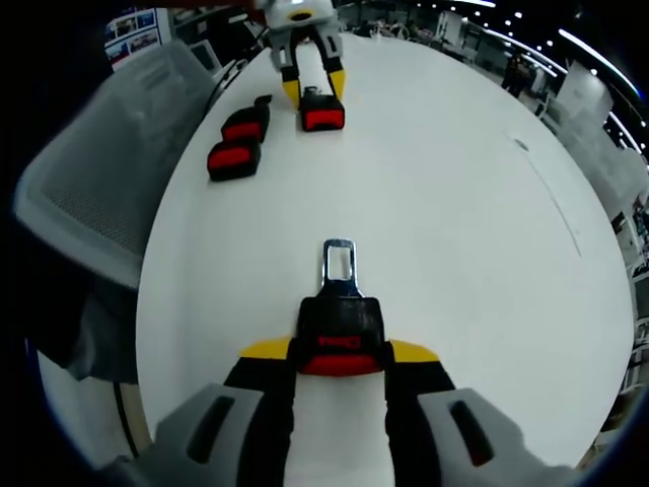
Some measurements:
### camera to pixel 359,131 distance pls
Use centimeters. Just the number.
23.2

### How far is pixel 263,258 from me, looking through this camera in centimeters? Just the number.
15.5

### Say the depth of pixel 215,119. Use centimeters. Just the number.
25.8

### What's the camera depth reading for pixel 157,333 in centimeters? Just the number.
12.1

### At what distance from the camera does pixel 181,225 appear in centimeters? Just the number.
16.7

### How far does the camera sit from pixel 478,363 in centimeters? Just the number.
12.0

